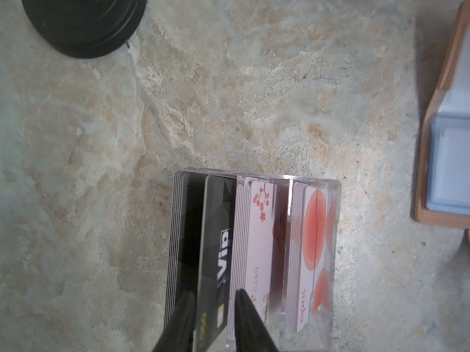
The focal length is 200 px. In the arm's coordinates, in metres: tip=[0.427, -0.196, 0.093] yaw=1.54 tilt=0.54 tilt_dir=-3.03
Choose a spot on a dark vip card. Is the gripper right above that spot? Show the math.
Dark vip card: at (216, 238)
Going straight down, the gripper lands at: (216, 288)
Error right in the image ≈ 0.000 m
Error up in the image ≈ 0.025 m
Image right, in the arm's axes = (cos(yaw), sin(yaw)) = (cos(1.54), sin(1.54)) = (0.031, 1.000)
Image up, in the arm's axes = (-sin(yaw), cos(yaw)) = (-1.000, 0.031)
Move = error right * image right + error up * image up = 0.000 * (0.031, 1.000) + 0.025 * (-1.000, 0.031) = (-0.025, 0.001) m
Goal = tip + move = (0.427, -0.196) + (-0.025, 0.001) = (0.402, -0.195) m
Length of the move = sqrt((-0.025)^2 + 0.001^2) = 0.025 m
Lined up (within 0.02 m)? 0.025 >= 0.02, so no
